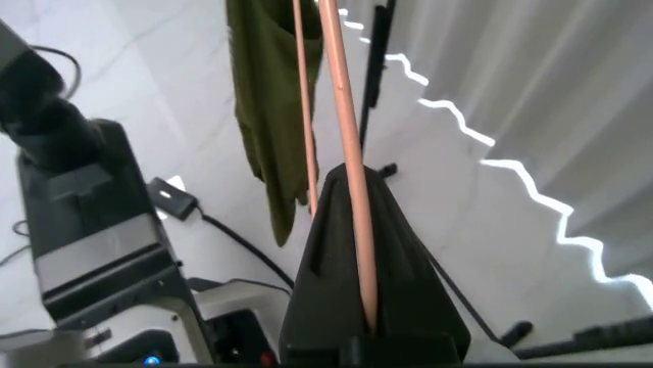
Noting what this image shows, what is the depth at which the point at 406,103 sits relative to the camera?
1611mm

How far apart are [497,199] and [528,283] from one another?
339 mm

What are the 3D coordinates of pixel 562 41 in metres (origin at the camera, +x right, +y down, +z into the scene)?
(0.736, -0.439, 1.000)

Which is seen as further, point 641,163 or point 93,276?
point 641,163

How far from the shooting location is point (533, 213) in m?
1.299

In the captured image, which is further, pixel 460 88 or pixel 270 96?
pixel 460 88

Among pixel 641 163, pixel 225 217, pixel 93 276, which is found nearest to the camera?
pixel 93 276

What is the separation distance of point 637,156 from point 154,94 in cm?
191.4

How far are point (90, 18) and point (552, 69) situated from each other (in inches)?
93.18

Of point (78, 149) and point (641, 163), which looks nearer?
point (78, 149)

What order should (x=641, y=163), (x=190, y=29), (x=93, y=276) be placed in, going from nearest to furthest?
(x=93, y=276) → (x=641, y=163) → (x=190, y=29)

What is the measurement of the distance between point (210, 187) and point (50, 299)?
3.204 feet

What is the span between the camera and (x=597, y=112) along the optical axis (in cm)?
100.7

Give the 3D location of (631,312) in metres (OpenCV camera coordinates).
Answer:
(1.041, 0.436, 1.097)

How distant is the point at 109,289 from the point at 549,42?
1.325m

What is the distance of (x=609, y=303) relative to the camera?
1.116 meters

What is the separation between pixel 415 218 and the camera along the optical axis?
1.289 meters

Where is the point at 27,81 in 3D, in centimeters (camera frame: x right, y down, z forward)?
(-34.6, -11.9, 37.7)

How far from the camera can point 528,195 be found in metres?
1.336

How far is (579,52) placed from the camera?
980mm

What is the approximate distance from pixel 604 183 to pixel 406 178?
666mm

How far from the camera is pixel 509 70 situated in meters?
1.208

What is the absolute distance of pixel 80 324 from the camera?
15.49 inches
